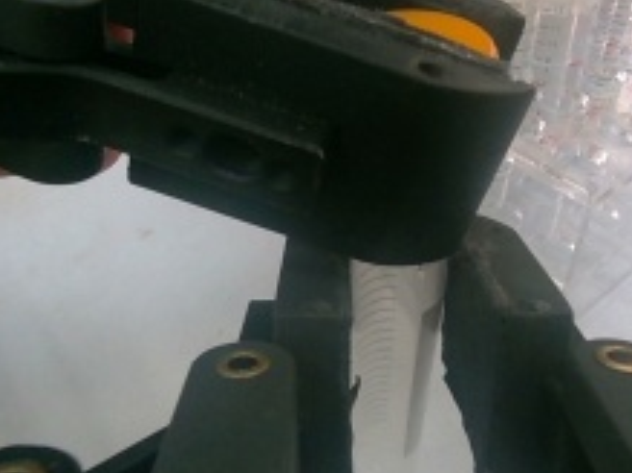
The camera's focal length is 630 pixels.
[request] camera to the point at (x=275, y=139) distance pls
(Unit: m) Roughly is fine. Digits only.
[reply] 0.06
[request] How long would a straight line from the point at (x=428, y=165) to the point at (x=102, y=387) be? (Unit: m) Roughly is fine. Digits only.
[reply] 0.19
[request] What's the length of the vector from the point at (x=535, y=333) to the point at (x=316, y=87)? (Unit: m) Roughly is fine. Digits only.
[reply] 0.03
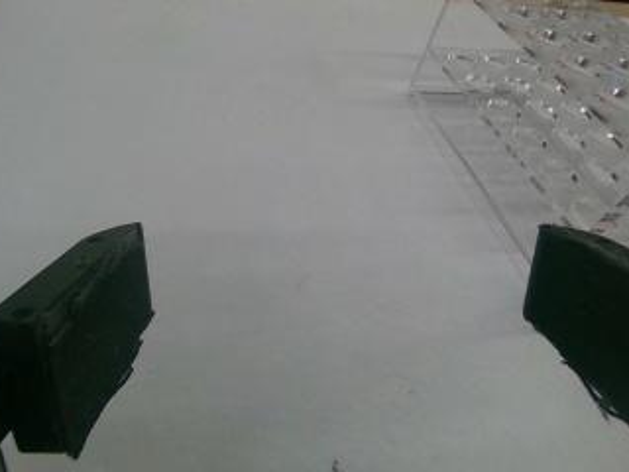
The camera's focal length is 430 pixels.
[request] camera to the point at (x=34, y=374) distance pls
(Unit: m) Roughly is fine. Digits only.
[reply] 0.06
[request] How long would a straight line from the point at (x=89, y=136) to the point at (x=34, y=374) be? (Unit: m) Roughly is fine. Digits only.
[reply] 0.17
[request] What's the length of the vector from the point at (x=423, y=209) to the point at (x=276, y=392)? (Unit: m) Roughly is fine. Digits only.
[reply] 0.12
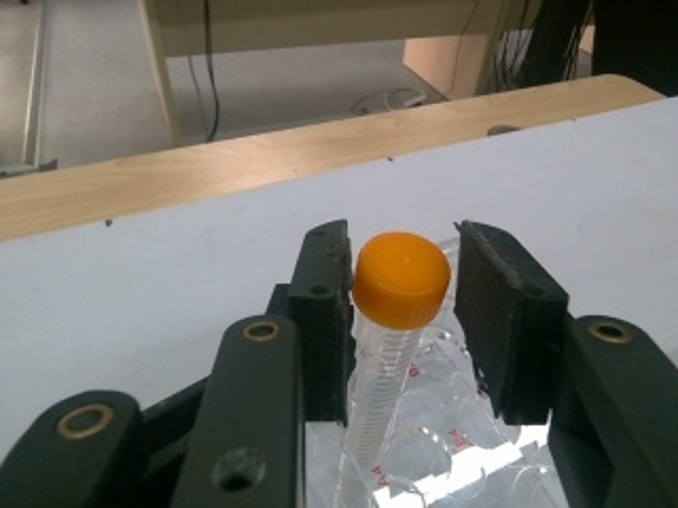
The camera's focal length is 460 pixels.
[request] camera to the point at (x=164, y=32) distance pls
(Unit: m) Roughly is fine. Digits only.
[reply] 1.29
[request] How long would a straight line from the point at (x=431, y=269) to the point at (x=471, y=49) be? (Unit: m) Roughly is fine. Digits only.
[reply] 1.85
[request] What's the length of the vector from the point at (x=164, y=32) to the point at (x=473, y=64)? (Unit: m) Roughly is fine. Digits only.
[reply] 1.08
